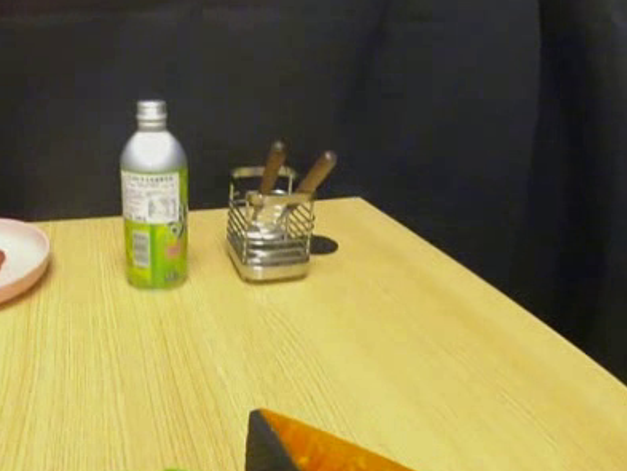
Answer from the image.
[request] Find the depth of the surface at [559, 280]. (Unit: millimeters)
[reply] 805 millimeters
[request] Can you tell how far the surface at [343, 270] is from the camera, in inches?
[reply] 22.4 inches
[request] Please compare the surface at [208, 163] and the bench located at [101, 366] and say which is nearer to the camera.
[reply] the bench located at [101, 366]
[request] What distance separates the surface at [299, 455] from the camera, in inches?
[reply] 4.9 inches
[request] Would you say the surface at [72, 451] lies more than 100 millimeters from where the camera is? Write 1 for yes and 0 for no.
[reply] 1
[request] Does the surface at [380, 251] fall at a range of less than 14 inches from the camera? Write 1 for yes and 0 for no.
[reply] 0
